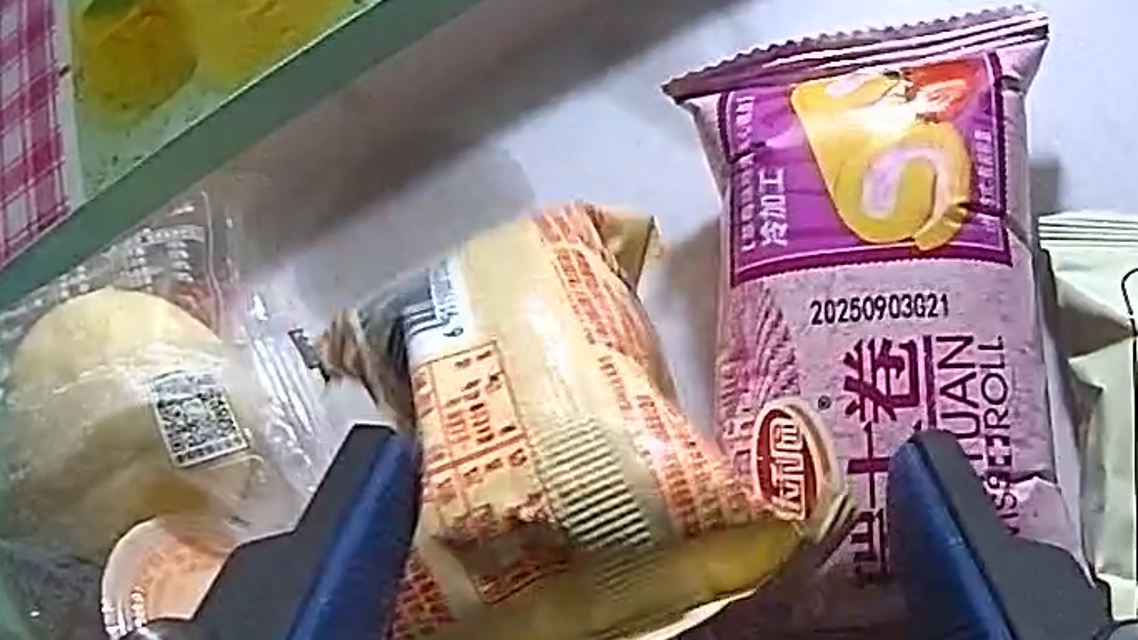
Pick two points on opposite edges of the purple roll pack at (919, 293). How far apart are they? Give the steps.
Actual span ~ 4.8 cm
Endpoints: (717, 319), (1038, 278)
Span in pixels = sqrt((1038 - 717)**2 + (319 - 278)**2) = 324 px
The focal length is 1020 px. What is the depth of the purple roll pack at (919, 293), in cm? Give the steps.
Depth = focal length * actual span / span in pixels = 1020 * 4.8 / 324 = 15.1 cm
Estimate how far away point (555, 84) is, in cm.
21.3
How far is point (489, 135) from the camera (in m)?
0.214
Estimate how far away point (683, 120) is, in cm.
20.1
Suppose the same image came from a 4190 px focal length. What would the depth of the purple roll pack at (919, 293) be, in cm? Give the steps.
Depth = focal length * actual span / span in pixels = 4190 * 4.8 / 324 = 62.1 cm
